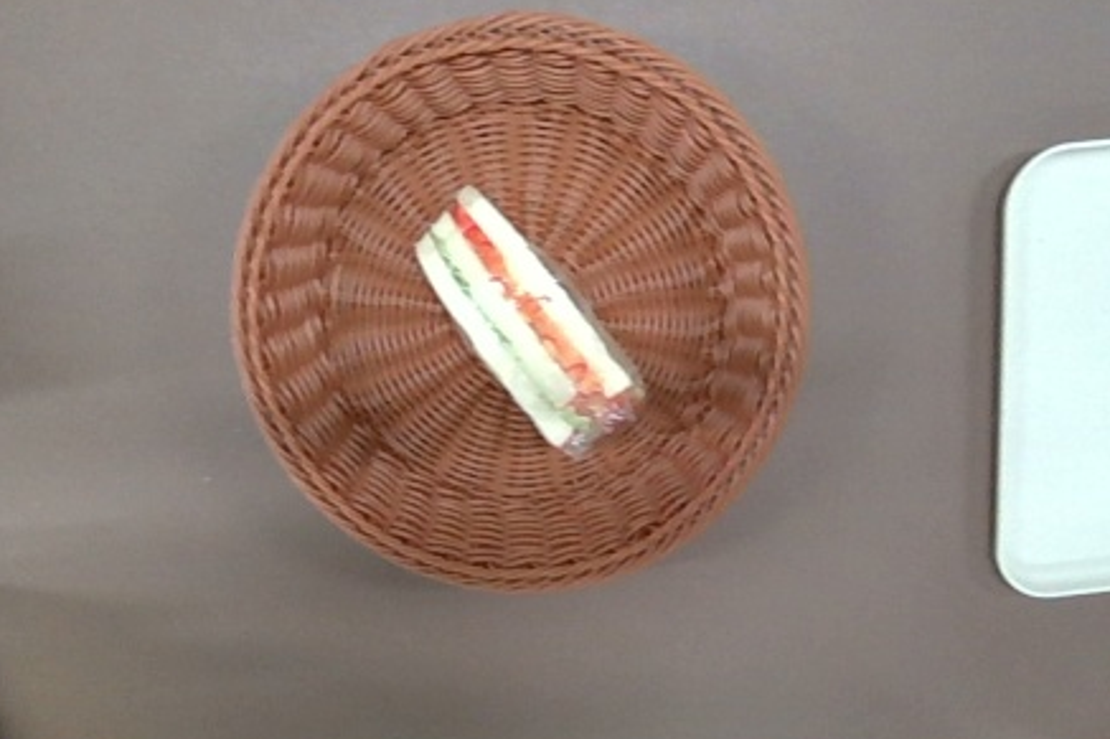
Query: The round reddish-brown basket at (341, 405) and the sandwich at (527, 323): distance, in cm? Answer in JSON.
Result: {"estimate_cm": 14.5}
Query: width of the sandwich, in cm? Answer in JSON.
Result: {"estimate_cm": 5.3}
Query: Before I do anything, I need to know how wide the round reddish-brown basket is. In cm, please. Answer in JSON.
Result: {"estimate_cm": 29.1}
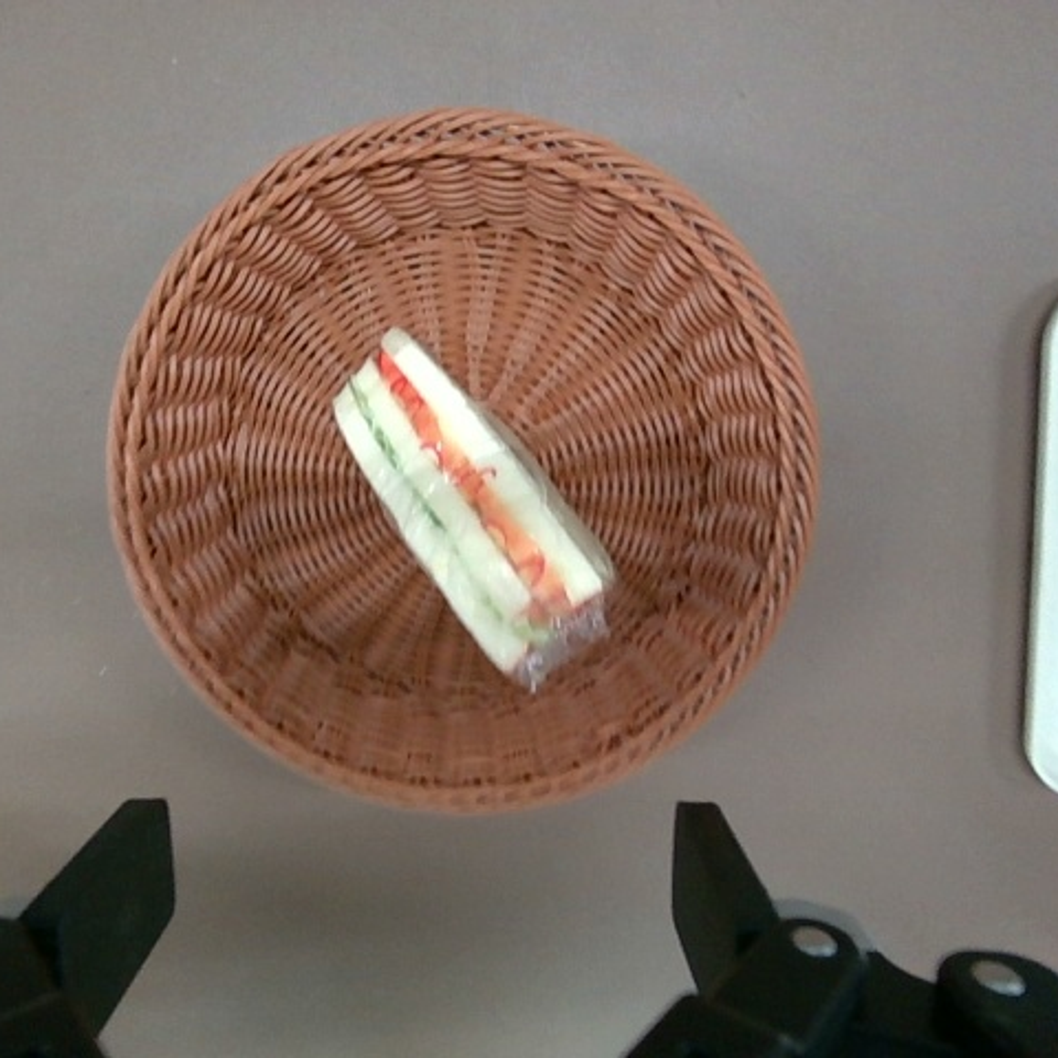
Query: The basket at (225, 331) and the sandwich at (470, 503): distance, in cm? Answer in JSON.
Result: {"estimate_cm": 13.9}
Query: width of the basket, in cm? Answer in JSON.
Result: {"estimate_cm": 28.9}
